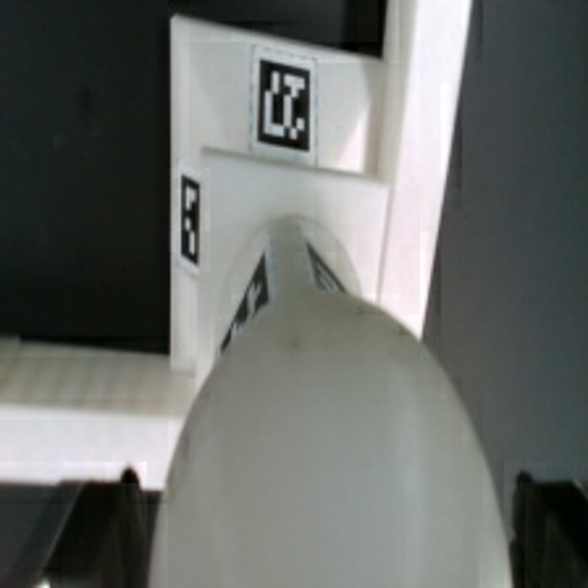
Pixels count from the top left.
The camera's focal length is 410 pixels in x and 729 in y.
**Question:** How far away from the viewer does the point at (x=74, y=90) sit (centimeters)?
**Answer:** 16.5 cm

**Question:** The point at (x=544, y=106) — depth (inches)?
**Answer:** 7.6 in

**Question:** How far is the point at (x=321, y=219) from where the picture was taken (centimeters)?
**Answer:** 12.4 cm

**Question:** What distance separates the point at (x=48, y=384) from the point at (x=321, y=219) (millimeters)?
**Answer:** 124 mm

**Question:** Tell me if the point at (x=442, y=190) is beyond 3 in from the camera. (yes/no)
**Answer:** yes

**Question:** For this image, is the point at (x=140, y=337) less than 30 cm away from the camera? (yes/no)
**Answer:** yes

